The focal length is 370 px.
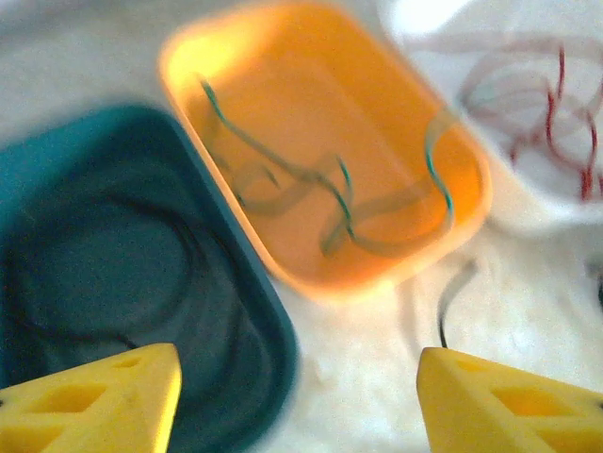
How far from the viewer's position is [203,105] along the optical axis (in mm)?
326

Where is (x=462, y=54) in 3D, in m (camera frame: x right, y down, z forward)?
(0.168, -0.176, 0.369)

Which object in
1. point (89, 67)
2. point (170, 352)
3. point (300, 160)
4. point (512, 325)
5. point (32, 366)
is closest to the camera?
point (170, 352)

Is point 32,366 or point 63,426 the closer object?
point 63,426

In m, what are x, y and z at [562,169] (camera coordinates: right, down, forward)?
(0.230, -0.052, 0.315)

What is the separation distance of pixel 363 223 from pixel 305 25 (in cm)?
18.1

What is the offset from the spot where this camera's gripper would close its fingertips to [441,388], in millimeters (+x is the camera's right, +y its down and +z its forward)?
(31, 1, -13)

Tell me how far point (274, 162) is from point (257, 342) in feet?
0.48

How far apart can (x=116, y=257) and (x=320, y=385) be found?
0.18 metres

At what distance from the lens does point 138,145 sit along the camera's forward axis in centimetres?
28.8

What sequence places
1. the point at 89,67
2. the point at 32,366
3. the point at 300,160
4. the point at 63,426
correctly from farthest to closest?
the point at 89,67, the point at 300,160, the point at 32,366, the point at 63,426

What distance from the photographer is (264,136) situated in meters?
0.32

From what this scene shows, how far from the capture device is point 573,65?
0.32 meters

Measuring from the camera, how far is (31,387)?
0.227 feet

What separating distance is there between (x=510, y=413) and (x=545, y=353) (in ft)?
0.81

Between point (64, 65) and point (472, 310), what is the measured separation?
1.410ft

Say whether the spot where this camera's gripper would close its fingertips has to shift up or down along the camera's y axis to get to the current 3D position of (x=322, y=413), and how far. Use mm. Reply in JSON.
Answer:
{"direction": "down", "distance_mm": 86}

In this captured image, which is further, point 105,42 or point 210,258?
point 105,42

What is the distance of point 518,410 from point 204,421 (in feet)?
0.69

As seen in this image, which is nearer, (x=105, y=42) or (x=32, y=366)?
(x=32, y=366)

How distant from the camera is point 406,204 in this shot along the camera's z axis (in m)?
0.30

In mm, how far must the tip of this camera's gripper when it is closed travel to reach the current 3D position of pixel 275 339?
149

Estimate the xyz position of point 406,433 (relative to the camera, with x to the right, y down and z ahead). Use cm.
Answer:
(7.1, 13.1, 23.6)

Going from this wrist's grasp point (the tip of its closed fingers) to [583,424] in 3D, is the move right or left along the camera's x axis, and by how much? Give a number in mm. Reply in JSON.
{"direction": "right", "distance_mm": 46}

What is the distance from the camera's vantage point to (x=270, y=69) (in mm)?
349

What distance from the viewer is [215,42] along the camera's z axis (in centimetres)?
30.5

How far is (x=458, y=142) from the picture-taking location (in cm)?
25.3
